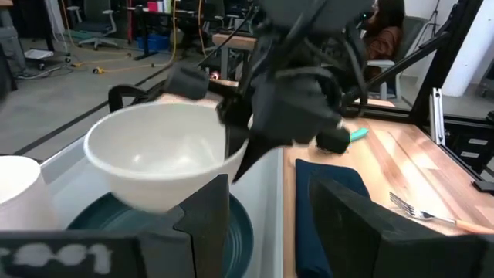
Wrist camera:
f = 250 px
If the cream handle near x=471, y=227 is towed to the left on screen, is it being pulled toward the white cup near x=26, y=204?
yes
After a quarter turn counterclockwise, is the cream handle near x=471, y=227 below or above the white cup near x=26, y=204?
above
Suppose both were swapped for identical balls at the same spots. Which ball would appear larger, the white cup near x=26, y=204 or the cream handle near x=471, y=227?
the white cup
